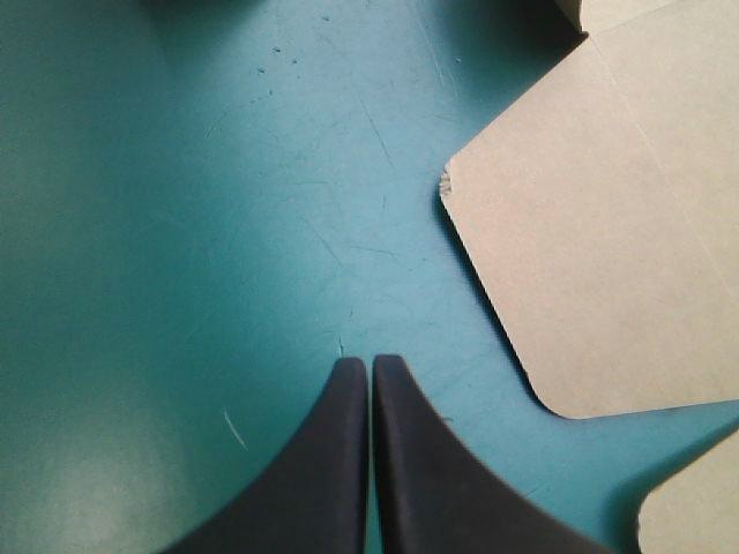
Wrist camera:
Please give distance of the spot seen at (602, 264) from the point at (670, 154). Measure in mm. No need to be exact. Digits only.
69
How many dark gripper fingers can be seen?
There are two dark gripper fingers.
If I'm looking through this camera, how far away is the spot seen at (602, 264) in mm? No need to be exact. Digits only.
265
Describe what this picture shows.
A dark two-fingered gripper reaches over a scratched teal surface, with brown cardboard flaps lying along the right side.
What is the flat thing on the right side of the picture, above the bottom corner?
It is a flap of plain brown cardboard.
